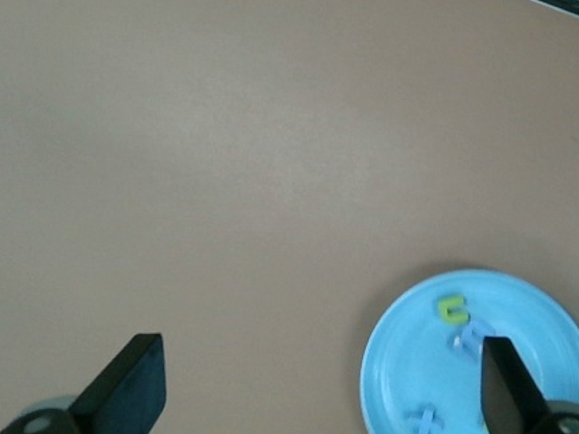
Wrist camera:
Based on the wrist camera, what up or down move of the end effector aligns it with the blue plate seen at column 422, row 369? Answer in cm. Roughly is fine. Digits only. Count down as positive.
15
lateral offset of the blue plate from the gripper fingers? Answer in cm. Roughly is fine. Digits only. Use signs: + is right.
7
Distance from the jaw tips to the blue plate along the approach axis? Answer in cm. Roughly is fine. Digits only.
31
